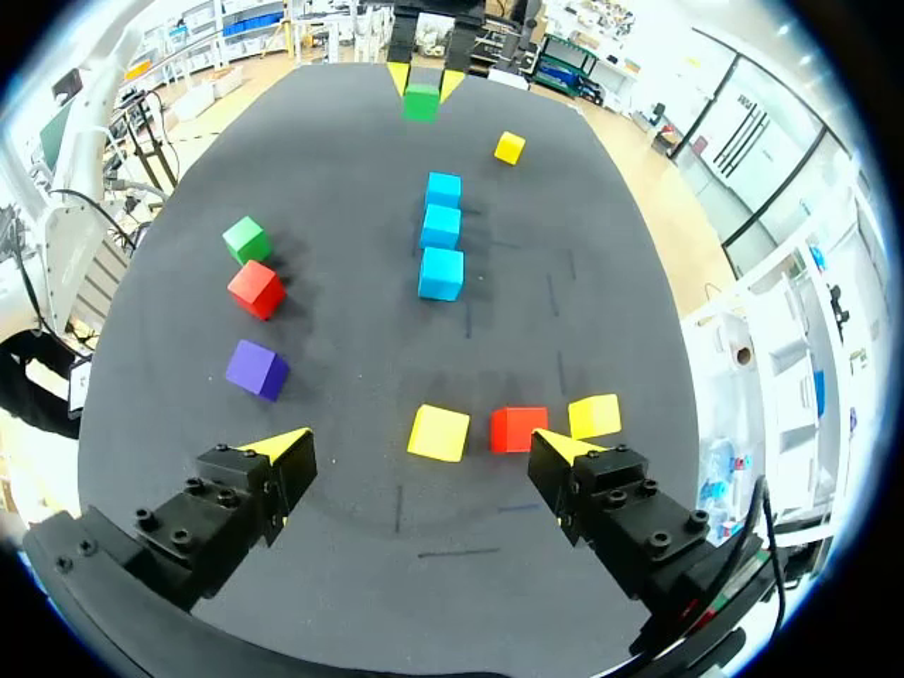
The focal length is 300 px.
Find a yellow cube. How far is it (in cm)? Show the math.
Pixel: (441, 430)
Edge pixels: (412, 427), (464, 440)
Span in the image = sqrt((464 - 412)^2 + (440 - 427)^2) = 54 px
True span ≈ 3.3 cm
Depth = focal length * true span / span in the image = 300 * 3.3 / 54 = 18.3 cm
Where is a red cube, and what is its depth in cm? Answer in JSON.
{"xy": [256, 286], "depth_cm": 18.8}
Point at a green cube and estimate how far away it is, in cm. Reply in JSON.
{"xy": [246, 239], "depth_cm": 20.2}
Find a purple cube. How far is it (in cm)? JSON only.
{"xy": [259, 370], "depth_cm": 16.6}
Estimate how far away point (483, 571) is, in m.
0.162
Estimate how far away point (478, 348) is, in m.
0.231
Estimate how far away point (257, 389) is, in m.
0.162
